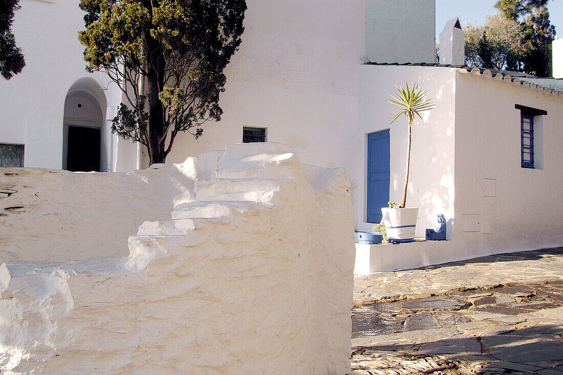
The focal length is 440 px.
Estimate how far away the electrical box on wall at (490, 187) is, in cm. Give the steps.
Opposite edges: (489, 178), (489, 197)
Physical size ≈ 35.3 cm
Size in pixels = 197 - 178 = 19 px
Distance from the camera = focal length · physical size / size in pixels = 440 · 35.3 / 19 = 817.5 cm
